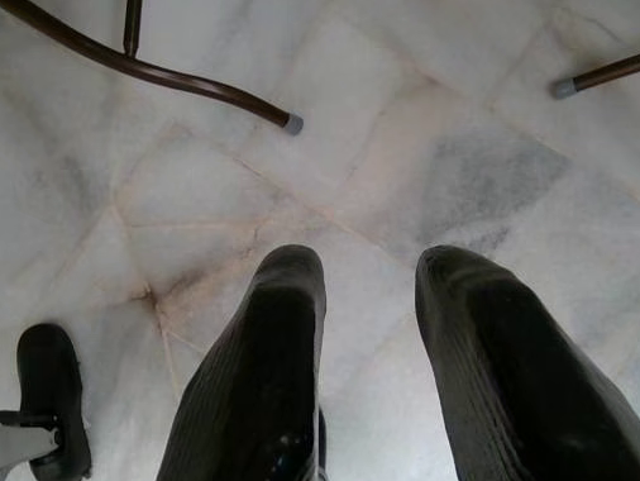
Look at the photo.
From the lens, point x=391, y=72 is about 73 cm away.
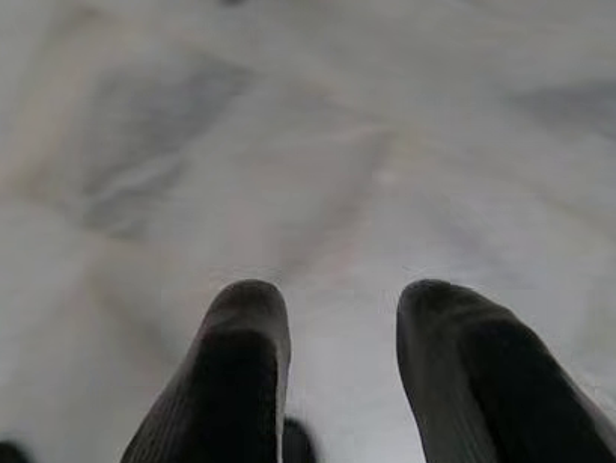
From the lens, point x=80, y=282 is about 67 cm away.
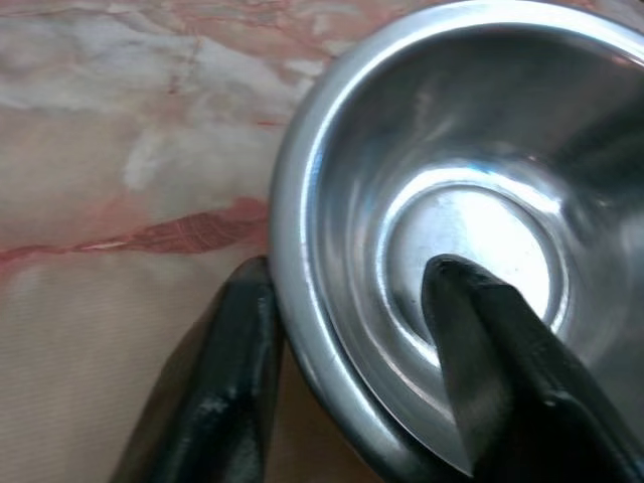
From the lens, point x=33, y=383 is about 10 cm away.
